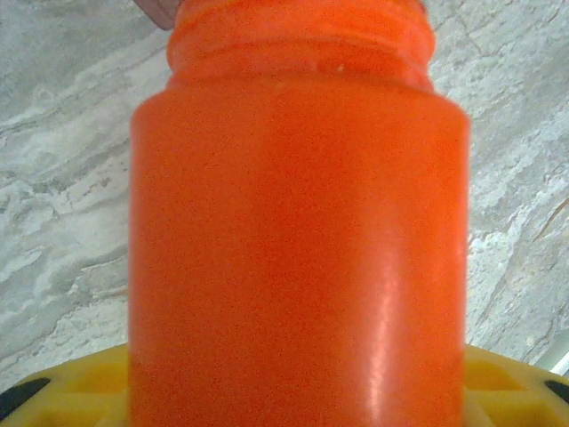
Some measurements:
Comparing how far the spot at pixel x=412, y=306 and the spot at pixel x=527, y=100 are from the camera, the nearer is the spot at pixel x=412, y=306.
Comparing how far the spot at pixel x=91, y=181 and the spot at pixel x=479, y=54 are from the camera, the nearer is the spot at pixel x=91, y=181.
Comparing how far the spot at pixel x=293, y=247 and the spot at pixel x=17, y=213 are from the camera, the nearer is the spot at pixel x=293, y=247.
By my estimate, the spot at pixel x=517, y=285 is 0.159 metres from the camera.
A straight line from the spot at pixel x=17, y=213 to the spot at pixel x=91, y=181 would be 0.021 metres long.
